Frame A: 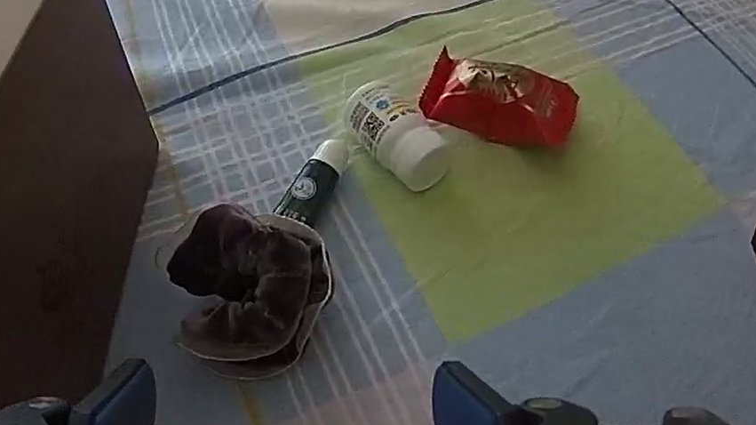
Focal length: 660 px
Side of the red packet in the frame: right.
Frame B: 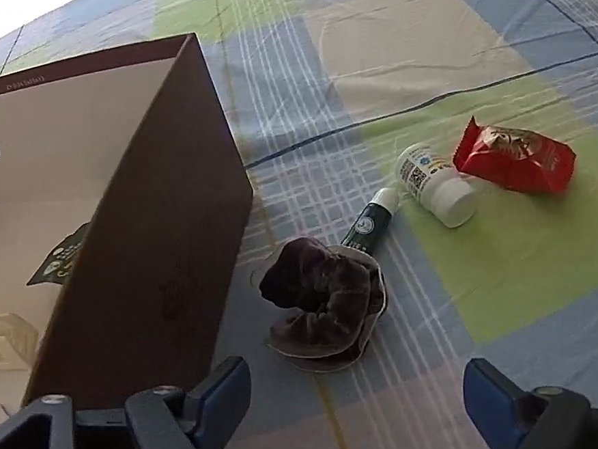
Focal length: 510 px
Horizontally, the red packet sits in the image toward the right.
